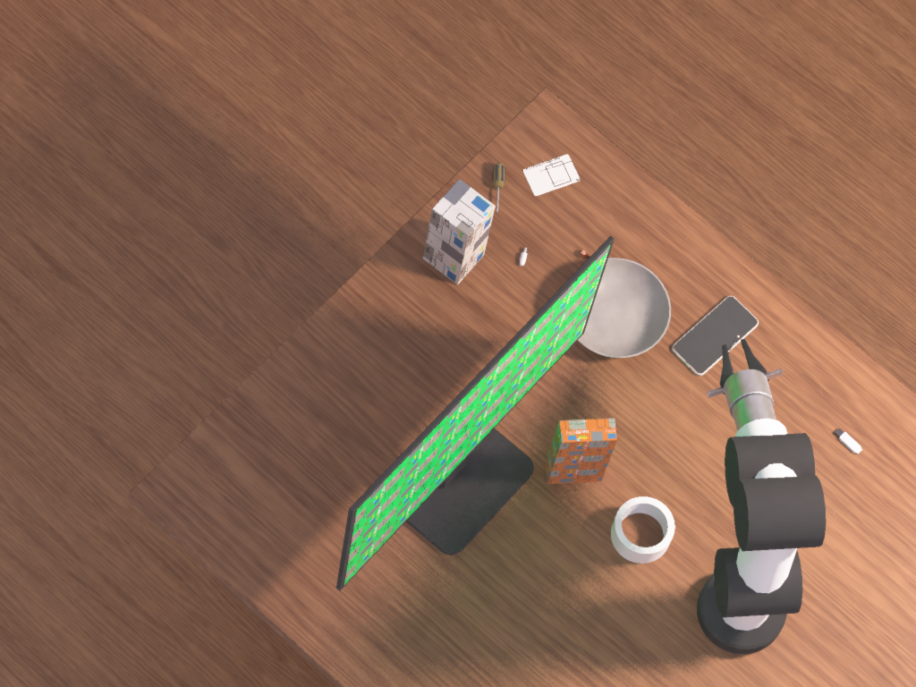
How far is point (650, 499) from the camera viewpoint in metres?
4.883

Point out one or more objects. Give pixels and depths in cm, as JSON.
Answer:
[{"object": "card", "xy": [551, 174], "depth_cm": 514.8}]

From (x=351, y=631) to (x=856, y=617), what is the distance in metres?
0.823

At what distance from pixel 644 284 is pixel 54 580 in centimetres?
131.6

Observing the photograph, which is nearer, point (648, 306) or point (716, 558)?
point (716, 558)

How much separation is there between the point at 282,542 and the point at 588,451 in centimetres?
51.6

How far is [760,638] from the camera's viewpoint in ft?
15.820

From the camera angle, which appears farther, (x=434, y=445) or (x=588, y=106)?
(x=588, y=106)

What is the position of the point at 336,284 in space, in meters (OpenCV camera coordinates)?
(-0.237, -0.115, 5.889)

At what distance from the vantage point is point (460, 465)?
16.009ft

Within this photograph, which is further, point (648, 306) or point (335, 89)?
point (335, 89)

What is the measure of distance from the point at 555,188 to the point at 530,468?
51.8 cm

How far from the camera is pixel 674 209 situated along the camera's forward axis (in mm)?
5144

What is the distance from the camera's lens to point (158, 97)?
6.013 meters

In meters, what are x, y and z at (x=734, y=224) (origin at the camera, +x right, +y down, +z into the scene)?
(0.554, -0.237, 6.016)

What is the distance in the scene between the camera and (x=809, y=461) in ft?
15.038

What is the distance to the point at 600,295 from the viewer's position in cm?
506.4

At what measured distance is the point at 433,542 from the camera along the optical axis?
4864 millimetres
